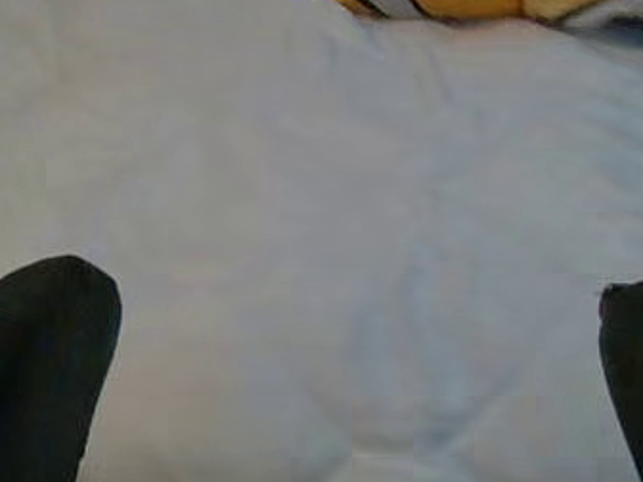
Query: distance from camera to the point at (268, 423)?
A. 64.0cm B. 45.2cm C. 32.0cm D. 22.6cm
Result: C.
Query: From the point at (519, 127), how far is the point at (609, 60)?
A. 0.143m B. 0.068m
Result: B.
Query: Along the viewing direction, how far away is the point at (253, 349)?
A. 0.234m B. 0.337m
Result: B.
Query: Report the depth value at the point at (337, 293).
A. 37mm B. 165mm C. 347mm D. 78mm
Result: C.
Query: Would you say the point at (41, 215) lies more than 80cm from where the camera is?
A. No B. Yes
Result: A.
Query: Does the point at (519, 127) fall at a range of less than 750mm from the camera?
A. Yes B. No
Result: A.
